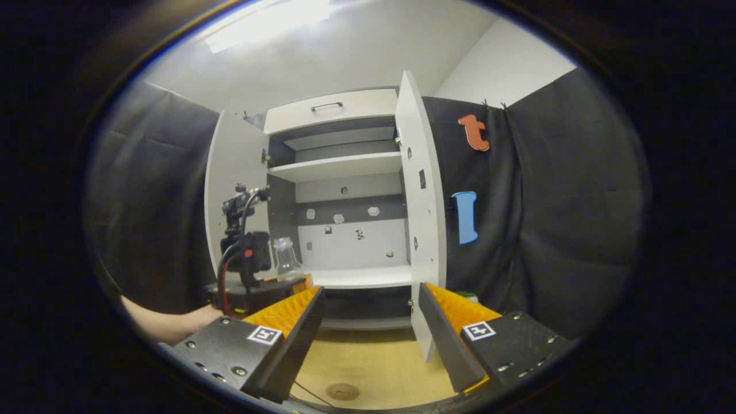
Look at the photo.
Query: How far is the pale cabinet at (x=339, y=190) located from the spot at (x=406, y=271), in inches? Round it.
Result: That's roughly 19 inches.
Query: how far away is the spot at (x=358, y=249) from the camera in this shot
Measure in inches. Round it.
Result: The camera is 32 inches from the spot at (x=358, y=249).
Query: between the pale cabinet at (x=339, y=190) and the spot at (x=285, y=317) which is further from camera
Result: The pale cabinet at (x=339, y=190) lies farther out.
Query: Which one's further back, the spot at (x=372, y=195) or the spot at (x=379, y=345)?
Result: The spot at (x=372, y=195), by depth.
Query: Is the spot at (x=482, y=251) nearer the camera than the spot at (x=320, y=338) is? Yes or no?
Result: No
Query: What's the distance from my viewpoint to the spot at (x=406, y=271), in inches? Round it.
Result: Its depth is about 27 inches.
